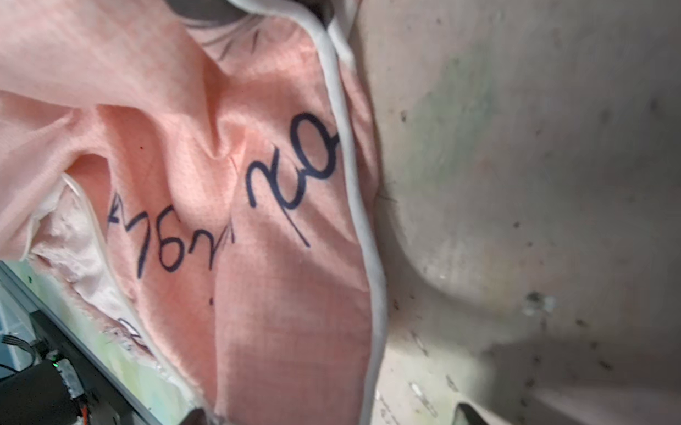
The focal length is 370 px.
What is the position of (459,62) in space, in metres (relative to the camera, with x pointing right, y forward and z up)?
(0.026, 0.083, 0.031)

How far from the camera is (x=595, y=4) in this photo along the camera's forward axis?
0.068 m

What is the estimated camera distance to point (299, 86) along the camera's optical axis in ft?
0.317

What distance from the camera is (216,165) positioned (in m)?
0.123

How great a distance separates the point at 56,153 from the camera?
17.0 cm

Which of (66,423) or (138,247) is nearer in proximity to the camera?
(138,247)

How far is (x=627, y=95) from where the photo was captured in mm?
69

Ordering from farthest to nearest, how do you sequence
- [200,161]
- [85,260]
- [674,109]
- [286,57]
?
1. [85,260]
2. [200,161]
3. [286,57]
4. [674,109]

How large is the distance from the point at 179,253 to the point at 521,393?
0.118m

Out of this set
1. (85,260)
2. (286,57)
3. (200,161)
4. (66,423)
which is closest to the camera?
(286,57)

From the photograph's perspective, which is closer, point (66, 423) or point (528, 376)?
point (528, 376)

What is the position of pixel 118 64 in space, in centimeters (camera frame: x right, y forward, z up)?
(-5.0, 8.0, 3.1)

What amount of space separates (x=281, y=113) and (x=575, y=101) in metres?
0.066

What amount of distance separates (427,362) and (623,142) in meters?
0.071

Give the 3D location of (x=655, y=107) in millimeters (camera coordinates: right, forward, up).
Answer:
(55, 68, 17)

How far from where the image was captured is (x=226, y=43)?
8.2 cm

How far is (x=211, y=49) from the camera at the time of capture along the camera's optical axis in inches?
3.25

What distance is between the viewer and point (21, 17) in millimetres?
69

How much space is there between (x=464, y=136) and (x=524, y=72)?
1.7 cm

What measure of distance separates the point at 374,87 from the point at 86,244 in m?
0.229

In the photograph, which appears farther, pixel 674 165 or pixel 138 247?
pixel 138 247

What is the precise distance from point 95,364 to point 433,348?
332mm

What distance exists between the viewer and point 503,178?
85 mm
